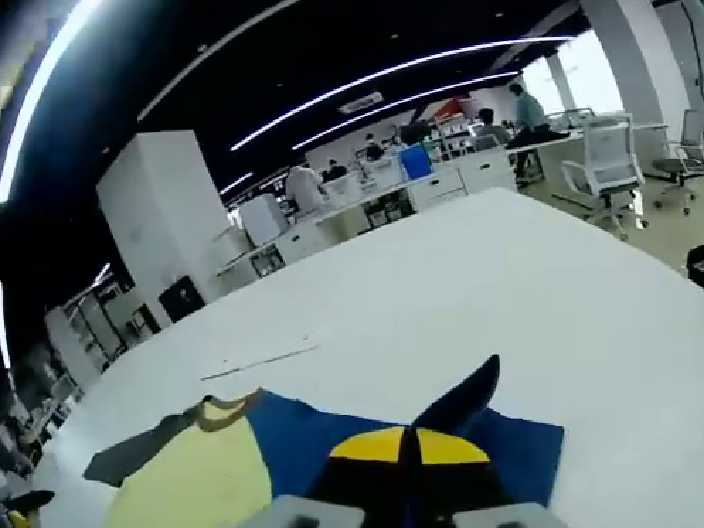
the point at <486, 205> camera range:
0.72 metres
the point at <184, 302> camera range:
2.43 metres
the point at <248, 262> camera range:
3.00 metres
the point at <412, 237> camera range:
0.73 metres
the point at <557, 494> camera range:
0.10 metres
